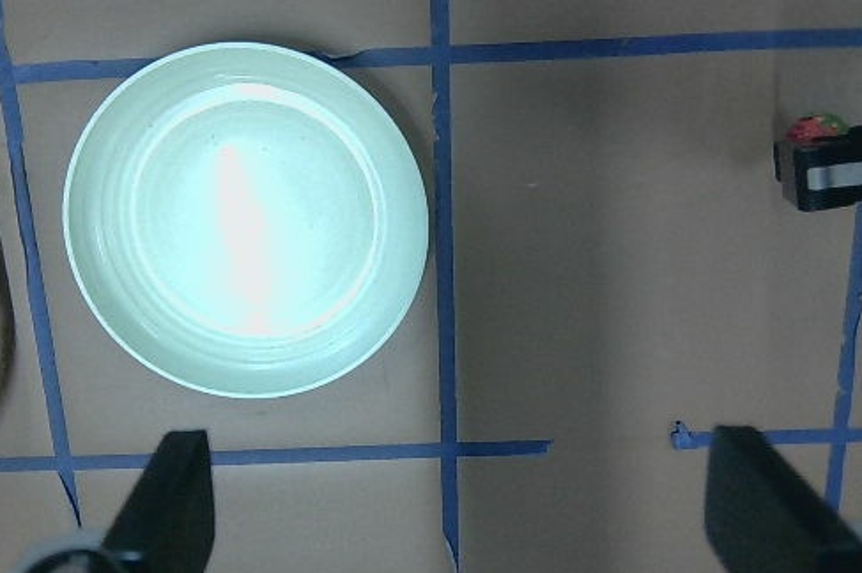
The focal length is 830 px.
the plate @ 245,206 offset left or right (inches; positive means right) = -4
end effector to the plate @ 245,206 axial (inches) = 12
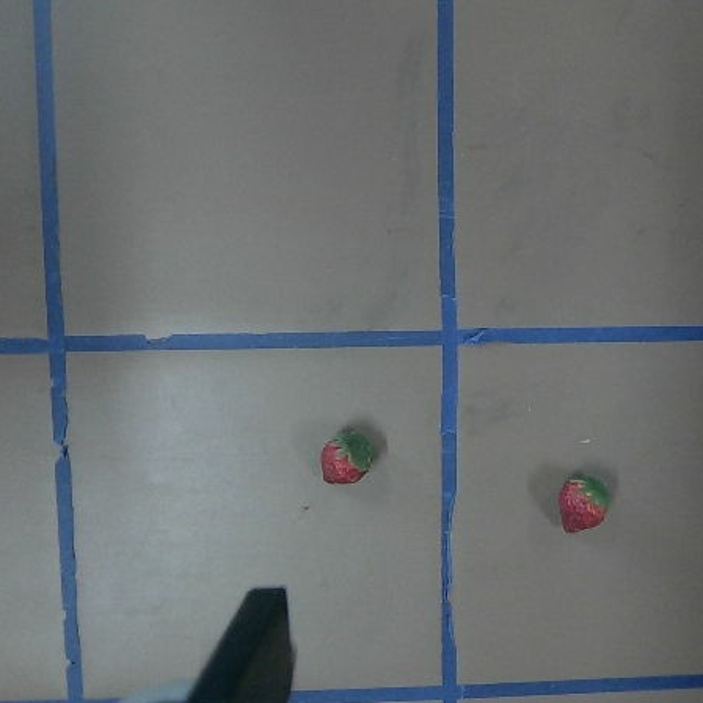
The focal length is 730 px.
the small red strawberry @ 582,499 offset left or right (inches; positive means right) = 3
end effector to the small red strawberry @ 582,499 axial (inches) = 11
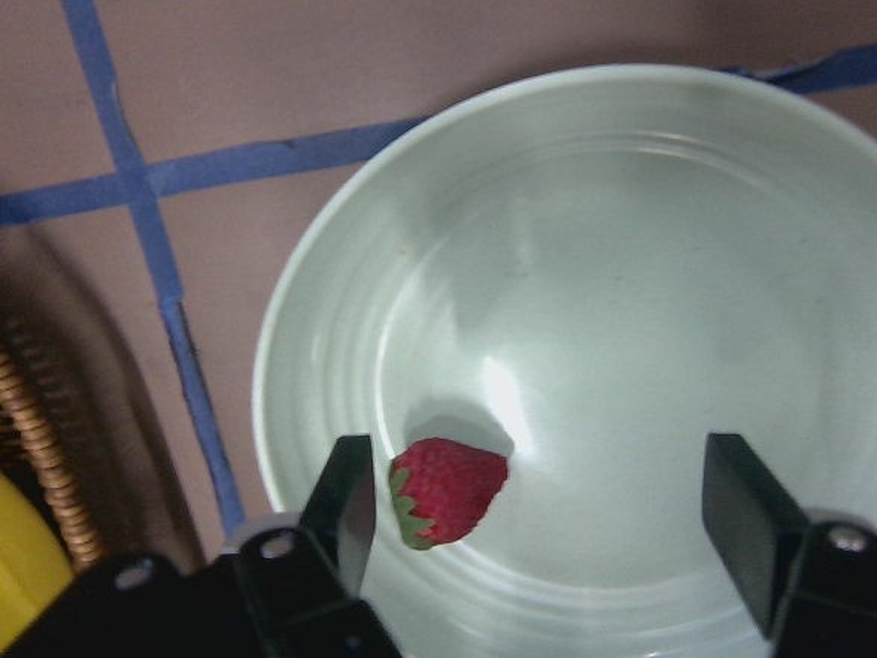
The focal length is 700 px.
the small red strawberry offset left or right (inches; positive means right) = -1
